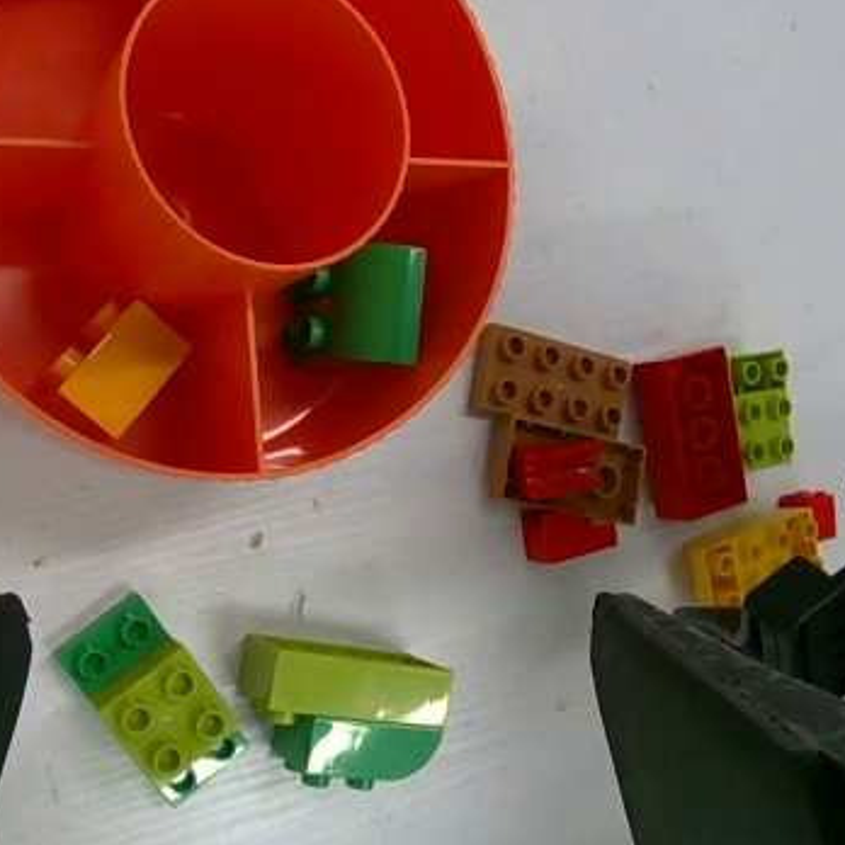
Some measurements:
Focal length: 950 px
distance left right from fingers to the green brick at (358, 753), in metres? Return JSON. Count right as positive.
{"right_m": 0.012}
Which way should the end effector shift to line up with the yellow brick at (142, 353), left or right? Return JSON.
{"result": "left"}
In the left-right direction, how far is the lime-on-green brick at (292, 678) from the fingers, in metres? Return JSON. Positive means right.
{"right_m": -0.008}
Work out how far the green brick at (358, 753) is from the camera's viewpoint. [metres] Return JSON.
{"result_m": 0.305}
How far in front of the tool tip does the lime-on-green brick at (292, 678) sit along the gripper's pointing direction, ignoring sideways offset, in metres? Return JSON.
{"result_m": 0.064}
How far must the jaws travel forward to reach the level of the yellow brick at (142, 353), in metres? Return JSON.
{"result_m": 0.102}
